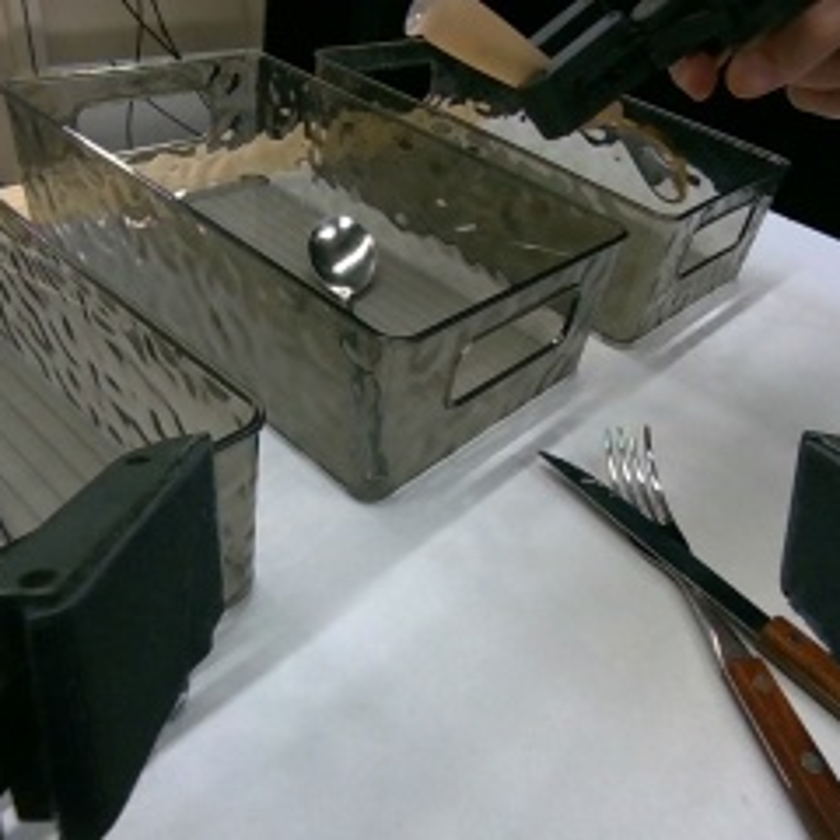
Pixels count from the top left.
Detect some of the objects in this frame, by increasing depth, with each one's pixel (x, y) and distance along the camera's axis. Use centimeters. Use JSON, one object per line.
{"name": "metal spoon", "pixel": [341, 250], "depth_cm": 38.8}
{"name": "clear gray plastic bin", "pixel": [194, 187], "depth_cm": 45.9}
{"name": "clear gray plastic bin", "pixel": [691, 201], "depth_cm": 49.3}

